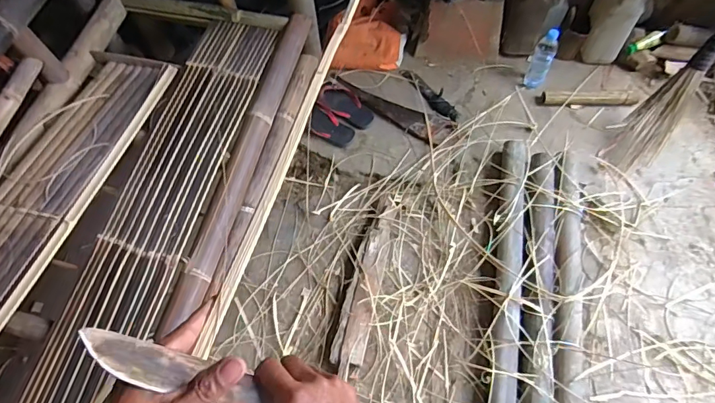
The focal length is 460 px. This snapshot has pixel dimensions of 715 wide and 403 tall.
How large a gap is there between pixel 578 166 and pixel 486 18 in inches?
21.08

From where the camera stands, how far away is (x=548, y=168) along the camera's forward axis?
53.10 inches

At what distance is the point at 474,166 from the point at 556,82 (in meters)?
0.410

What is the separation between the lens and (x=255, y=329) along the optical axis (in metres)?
1.327

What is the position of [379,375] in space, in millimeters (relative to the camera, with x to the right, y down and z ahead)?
(60, 479, 1248)

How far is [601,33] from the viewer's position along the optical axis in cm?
146.0

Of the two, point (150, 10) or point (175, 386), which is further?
point (150, 10)

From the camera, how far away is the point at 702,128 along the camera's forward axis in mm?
1460

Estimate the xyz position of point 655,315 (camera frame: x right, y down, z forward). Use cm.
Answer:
(81.8, 31.4, 124.7)

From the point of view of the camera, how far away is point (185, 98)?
126.7 cm

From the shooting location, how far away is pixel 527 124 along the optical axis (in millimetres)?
1498

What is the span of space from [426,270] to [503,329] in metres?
0.272

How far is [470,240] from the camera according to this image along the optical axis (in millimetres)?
1360

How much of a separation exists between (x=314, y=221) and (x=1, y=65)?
0.886 meters

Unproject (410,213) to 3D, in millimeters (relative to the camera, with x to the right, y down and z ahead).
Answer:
(164, 37, 1424)

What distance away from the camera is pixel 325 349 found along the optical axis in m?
1.275

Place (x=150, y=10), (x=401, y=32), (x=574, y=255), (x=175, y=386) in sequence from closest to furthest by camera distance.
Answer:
(x=175, y=386)
(x=574, y=255)
(x=150, y=10)
(x=401, y=32)

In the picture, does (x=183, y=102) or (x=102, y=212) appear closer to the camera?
(x=102, y=212)

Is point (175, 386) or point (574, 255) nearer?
point (175, 386)

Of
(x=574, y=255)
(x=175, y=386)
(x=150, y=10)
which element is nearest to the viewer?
(x=175, y=386)

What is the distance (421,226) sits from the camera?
4.607ft

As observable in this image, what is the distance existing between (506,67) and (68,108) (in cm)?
134.4

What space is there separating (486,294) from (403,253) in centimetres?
26.8
